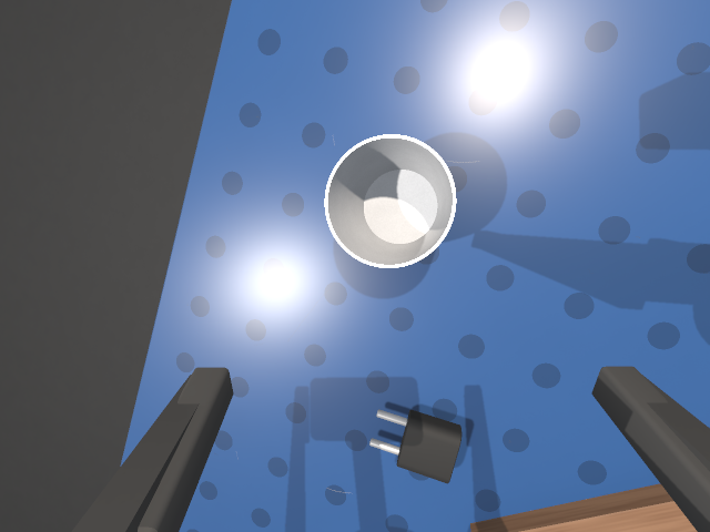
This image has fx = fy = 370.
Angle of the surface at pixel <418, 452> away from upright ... 90 degrees
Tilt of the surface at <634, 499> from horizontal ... 90 degrees
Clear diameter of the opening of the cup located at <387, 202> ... 5.3 cm
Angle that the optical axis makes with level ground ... 76 degrees
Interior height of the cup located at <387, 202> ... 5.1 cm
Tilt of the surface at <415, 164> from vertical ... 11 degrees
